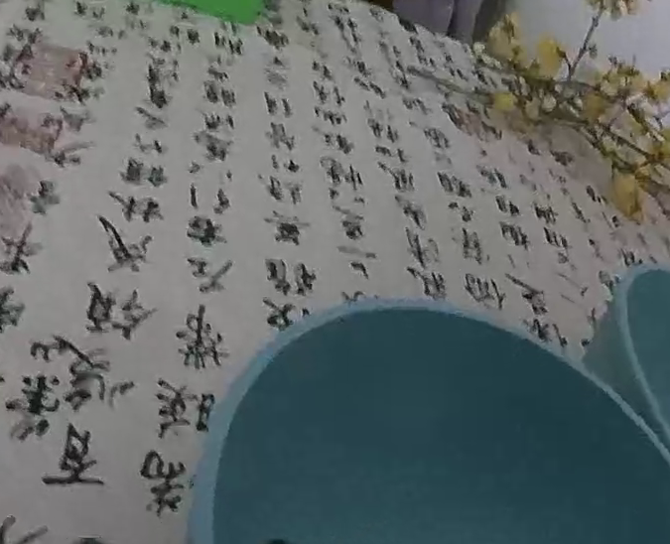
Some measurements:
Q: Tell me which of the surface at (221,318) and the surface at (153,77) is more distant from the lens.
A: The surface at (153,77), I'd say.
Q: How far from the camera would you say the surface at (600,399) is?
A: Somewhere near 8.1 inches.
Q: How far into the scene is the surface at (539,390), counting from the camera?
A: Around 8.2 inches.
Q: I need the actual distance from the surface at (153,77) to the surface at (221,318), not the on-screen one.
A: 7.1 inches
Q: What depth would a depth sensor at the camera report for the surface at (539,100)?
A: Its depth is about 22.4 inches.
